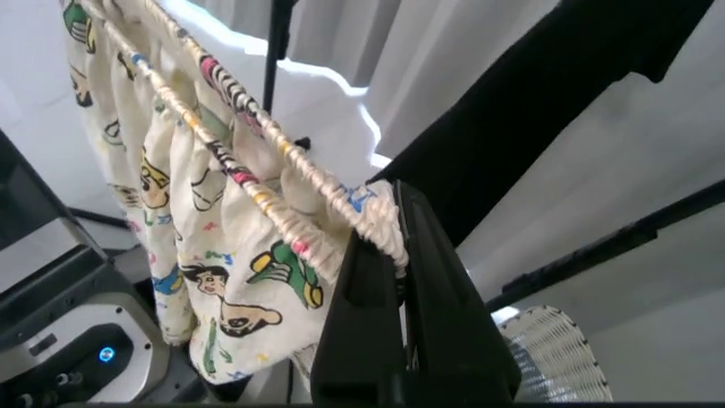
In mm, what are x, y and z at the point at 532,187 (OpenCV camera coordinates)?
(459, -46, 966)

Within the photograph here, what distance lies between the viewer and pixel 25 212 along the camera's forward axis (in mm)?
462

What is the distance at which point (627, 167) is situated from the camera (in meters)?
0.786

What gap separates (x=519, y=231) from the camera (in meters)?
1.066

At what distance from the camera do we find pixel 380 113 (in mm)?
1331

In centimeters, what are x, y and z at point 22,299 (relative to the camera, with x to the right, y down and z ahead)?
(-40.2, 11.3, 43.2)

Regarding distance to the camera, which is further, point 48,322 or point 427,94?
point 427,94

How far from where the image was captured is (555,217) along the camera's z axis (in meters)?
0.963

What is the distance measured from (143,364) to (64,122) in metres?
0.928

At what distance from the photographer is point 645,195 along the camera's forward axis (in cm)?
78.8

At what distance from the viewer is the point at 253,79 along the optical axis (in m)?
1.326

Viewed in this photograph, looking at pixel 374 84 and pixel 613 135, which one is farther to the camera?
pixel 374 84

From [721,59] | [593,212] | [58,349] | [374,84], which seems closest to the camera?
[58,349]

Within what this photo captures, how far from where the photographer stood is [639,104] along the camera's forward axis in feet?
2.358

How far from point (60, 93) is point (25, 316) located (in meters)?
0.923

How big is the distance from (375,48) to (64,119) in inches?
37.26

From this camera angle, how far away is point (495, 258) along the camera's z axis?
1.176 m

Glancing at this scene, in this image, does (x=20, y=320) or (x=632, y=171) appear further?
(x=632, y=171)

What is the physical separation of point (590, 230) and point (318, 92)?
99.4cm

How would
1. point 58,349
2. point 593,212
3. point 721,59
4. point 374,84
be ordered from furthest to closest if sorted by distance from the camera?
1. point 374,84
2. point 593,212
3. point 721,59
4. point 58,349

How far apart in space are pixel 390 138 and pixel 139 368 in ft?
3.411

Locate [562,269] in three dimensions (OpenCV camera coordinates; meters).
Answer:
(0.322, 0.102, 0.578)

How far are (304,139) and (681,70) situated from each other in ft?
3.169
